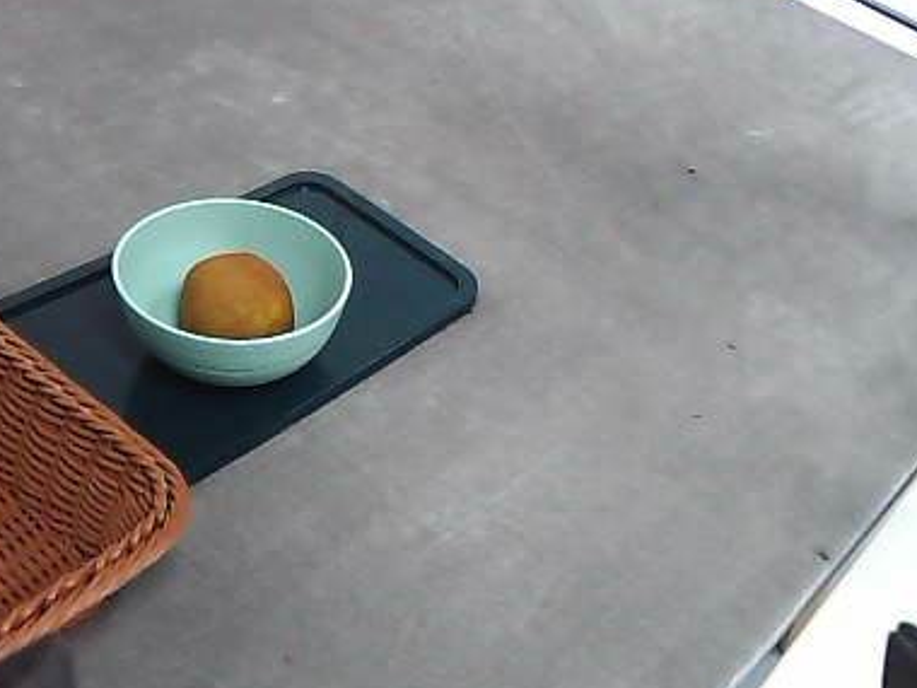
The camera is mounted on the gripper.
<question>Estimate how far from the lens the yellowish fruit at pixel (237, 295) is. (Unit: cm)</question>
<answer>About 56.8 centimeters</answer>
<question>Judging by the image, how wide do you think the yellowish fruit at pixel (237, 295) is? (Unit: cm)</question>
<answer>About 5.6 centimeters</answer>
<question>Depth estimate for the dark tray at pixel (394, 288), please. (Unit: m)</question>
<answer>About 0.668 meters</answer>
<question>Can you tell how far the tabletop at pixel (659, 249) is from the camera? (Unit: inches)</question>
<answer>About 29.4 inches</answer>
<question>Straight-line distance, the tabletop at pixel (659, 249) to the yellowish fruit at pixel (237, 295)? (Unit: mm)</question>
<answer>About 310 millimeters</answer>
